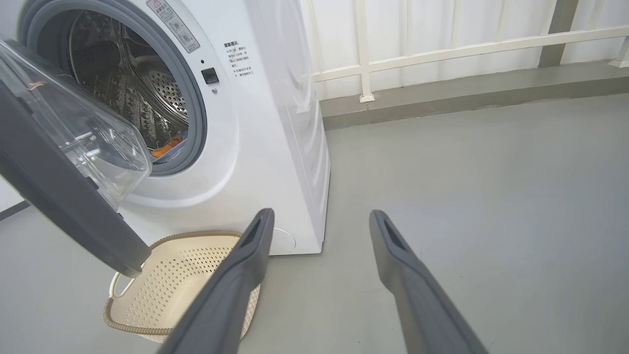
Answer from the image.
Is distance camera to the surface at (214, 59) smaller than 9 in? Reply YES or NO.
NO
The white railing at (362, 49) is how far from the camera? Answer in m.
0.987
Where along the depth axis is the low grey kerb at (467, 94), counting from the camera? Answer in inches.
38.0
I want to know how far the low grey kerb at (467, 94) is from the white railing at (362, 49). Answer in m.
0.464
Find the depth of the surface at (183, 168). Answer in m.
0.482
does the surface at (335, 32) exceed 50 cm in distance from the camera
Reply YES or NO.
YES
